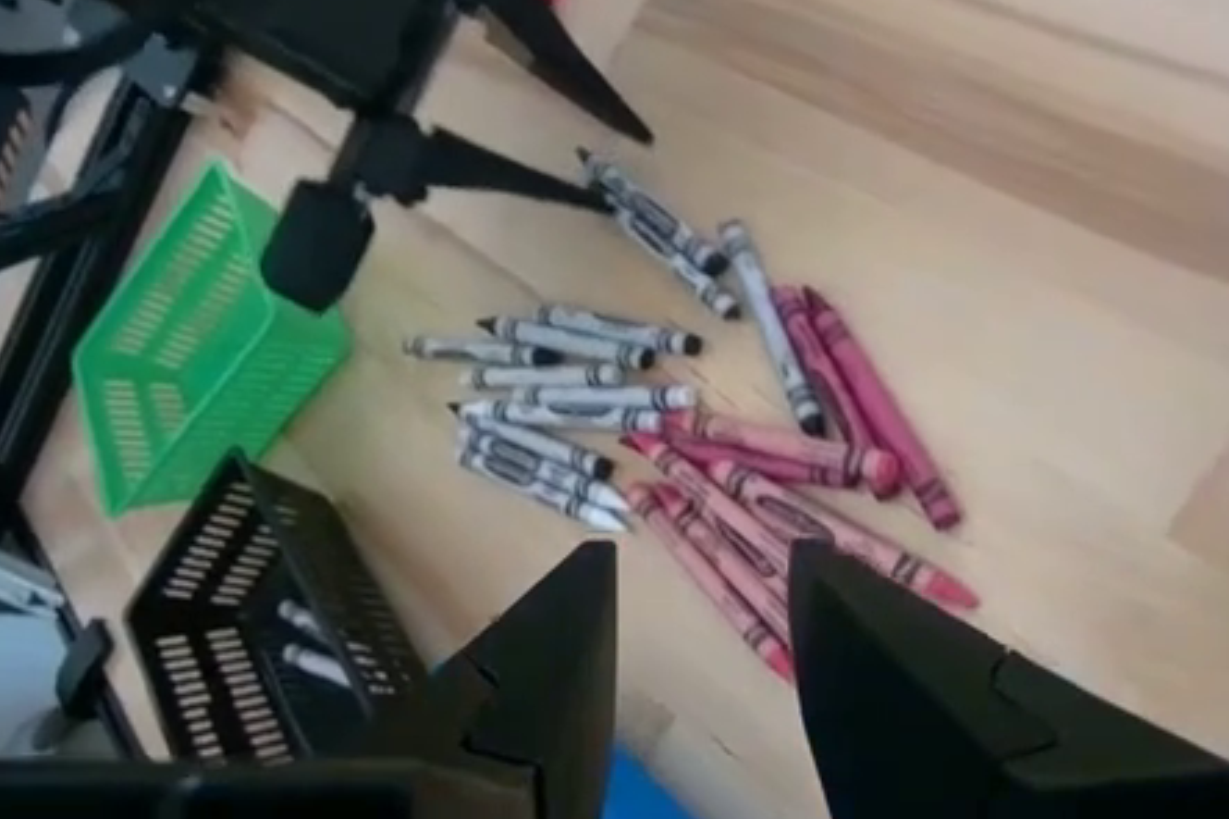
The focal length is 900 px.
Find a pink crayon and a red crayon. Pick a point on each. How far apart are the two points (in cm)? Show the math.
Pink crayon: pixel (883, 412), depth ~ 28.0 cm
Red crayon: pixel (844, 465), depth ~ 27.6 cm
Gap in the image plane ~ 2.1 cm
Depth gap = 28.0 - 27.6 = 0.4 cm
Total distance = sqrt(gap in the image plane**2 + depth gap**2) = sqrt(2.1**2 + 0.4**2) = 2.1 cm
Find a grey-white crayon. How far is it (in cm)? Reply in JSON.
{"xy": [739, 245], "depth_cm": 32.3}
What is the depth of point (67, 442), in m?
0.599
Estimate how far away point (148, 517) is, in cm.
52.6
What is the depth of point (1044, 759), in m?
0.058
